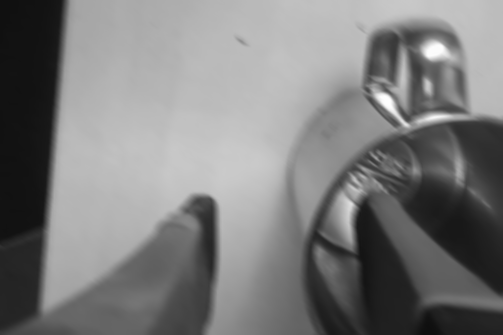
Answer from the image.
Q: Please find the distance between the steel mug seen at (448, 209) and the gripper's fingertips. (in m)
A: 0.088
